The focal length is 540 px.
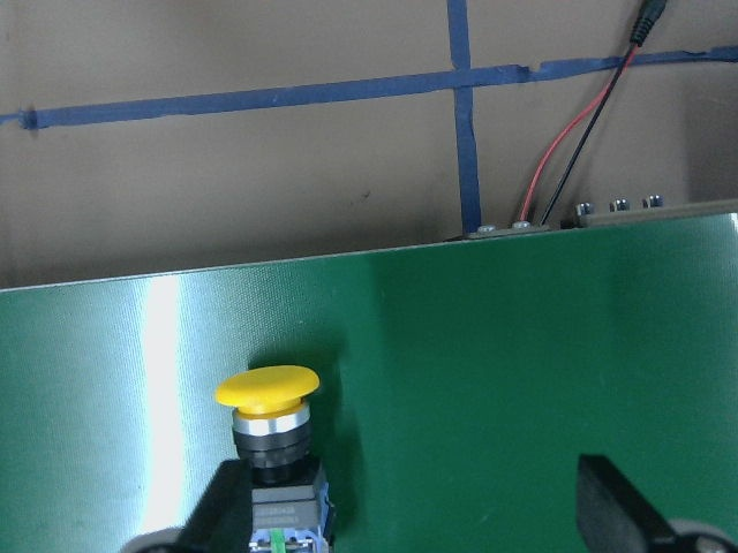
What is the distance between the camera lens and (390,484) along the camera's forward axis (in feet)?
0.730

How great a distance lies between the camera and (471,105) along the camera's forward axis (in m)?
0.288

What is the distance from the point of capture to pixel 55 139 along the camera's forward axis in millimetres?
296

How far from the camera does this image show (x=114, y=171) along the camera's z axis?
0.970 feet

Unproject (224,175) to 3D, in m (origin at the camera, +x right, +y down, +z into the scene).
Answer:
(-0.080, -0.055, 0.294)

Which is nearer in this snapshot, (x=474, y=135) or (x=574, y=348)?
(x=574, y=348)

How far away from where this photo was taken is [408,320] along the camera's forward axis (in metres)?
0.221

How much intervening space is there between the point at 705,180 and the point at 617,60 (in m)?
0.079

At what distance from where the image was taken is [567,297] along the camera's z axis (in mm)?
219

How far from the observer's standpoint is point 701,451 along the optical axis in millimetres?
218

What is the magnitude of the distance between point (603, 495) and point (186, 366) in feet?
0.542

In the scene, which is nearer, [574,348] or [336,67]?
[574,348]

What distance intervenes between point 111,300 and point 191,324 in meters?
0.036

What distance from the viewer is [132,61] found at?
293 mm

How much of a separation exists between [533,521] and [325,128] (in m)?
0.215

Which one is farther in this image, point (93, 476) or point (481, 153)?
point (481, 153)

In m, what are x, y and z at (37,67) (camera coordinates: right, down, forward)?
(-0.185, -0.116, 0.295)

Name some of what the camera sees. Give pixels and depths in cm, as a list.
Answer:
- yellow button [270, 427]: 20.1 cm
